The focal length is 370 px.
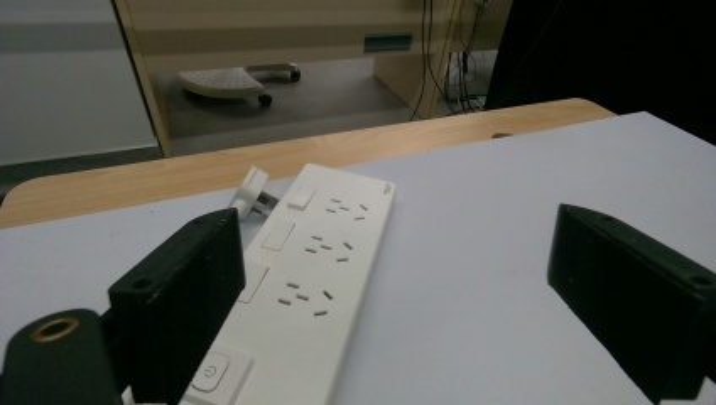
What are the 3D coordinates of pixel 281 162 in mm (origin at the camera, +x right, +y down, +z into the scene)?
(-86, -44, 415)

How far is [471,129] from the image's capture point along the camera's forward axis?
1.706ft

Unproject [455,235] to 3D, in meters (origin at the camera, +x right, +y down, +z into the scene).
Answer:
(0.086, 0.029, 0.318)

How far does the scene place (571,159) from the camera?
1.430ft

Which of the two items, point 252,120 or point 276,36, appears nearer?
point 276,36

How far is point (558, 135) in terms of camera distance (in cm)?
48.2

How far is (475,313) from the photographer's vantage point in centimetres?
25.9

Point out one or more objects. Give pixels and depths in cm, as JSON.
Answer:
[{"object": "power button", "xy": [210, 372], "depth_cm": 18.6}, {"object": "white plug", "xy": [252, 193], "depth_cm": 28.8}]

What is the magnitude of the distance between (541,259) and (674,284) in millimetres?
264

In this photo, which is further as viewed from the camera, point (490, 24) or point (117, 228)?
point (490, 24)

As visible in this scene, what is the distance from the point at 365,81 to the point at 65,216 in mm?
1987

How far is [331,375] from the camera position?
0.634 ft

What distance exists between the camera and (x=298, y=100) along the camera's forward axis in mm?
1876

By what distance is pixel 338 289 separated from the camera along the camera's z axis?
23.4cm

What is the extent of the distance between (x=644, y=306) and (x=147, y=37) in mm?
1419

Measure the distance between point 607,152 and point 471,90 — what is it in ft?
5.57

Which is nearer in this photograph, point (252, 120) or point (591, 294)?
point (591, 294)

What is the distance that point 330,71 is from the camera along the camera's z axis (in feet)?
7.28
